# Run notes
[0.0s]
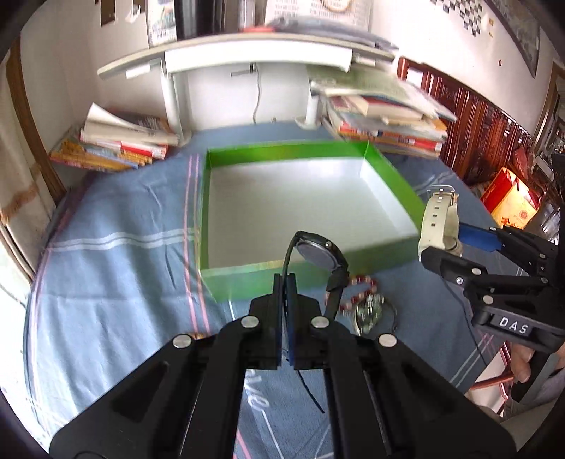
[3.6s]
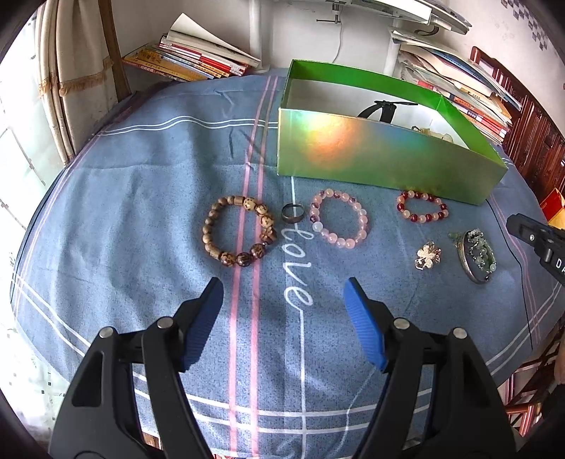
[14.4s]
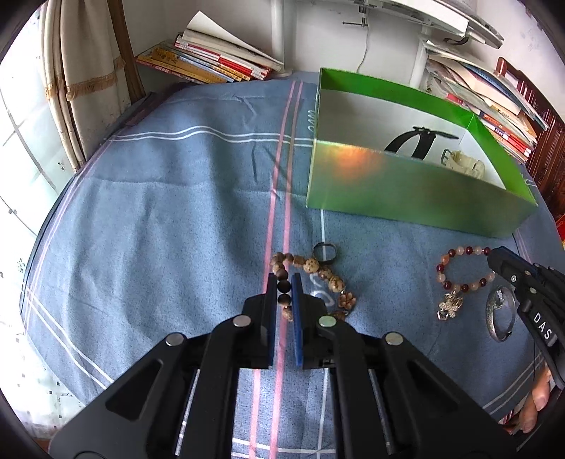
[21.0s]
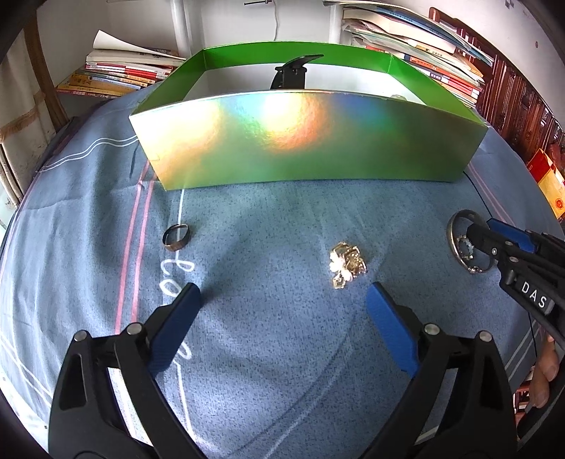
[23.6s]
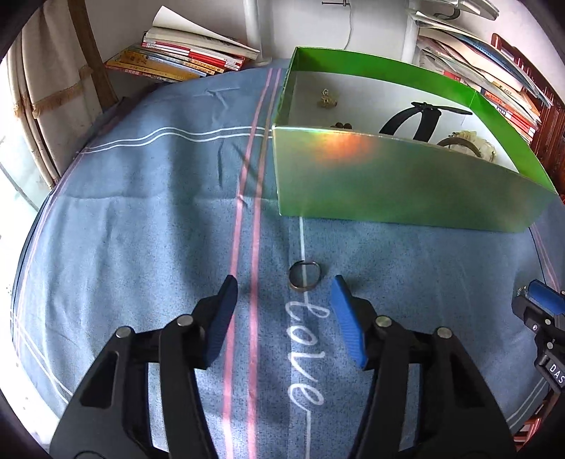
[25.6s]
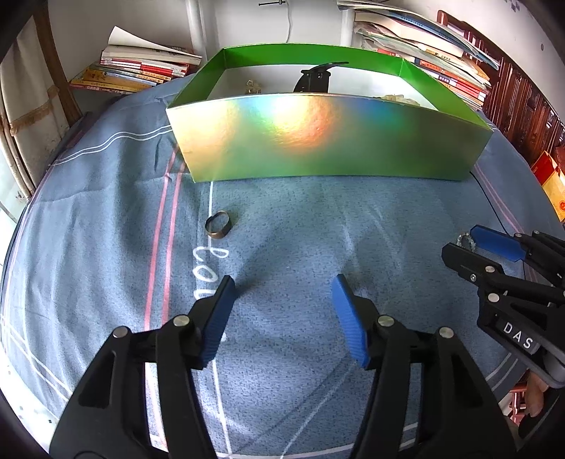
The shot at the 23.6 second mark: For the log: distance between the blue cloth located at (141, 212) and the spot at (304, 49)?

I get 25.4 centimetres.

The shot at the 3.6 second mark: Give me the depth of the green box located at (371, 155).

Roughly 17.6 centimetres from the viewpoint.

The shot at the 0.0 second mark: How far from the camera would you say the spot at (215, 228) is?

Somewhere near 29.2 centimetres.

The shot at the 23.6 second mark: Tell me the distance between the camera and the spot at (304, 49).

19.8 centimetres from the camera.

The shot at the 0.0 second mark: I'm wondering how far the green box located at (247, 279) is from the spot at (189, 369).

roughly 13.6 centimetres

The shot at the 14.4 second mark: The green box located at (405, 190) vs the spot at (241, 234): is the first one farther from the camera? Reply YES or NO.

NO.

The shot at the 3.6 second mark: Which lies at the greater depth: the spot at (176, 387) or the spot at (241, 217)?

The farther one is the spot at (241, 217).

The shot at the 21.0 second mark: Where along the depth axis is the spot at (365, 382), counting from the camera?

It's roughly 8.7 centimetres from the lens.

